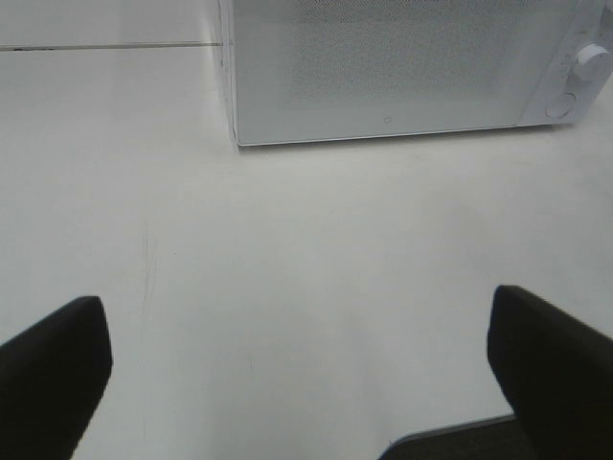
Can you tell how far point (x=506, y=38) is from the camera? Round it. 0.49 m.
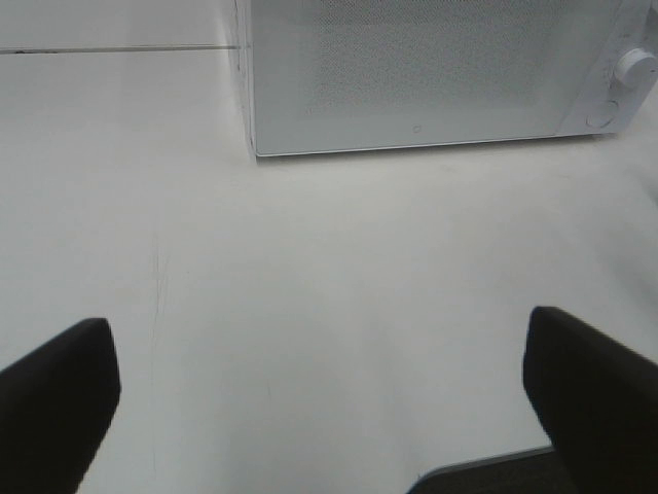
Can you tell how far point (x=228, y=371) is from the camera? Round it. 0.39 m.
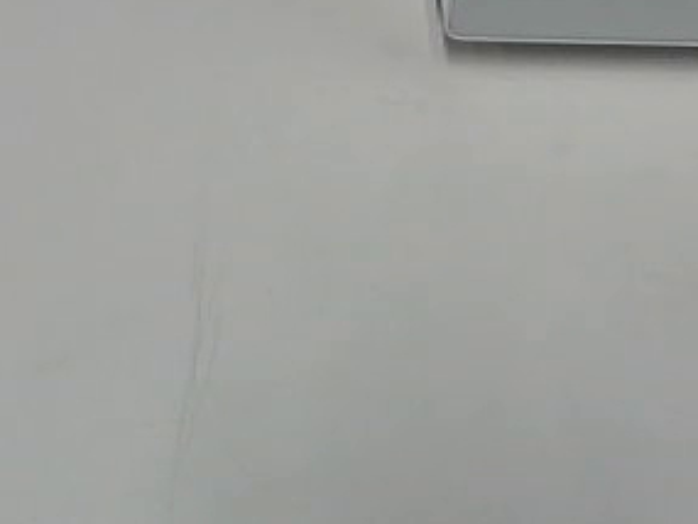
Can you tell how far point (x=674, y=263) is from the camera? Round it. 0.48 m.
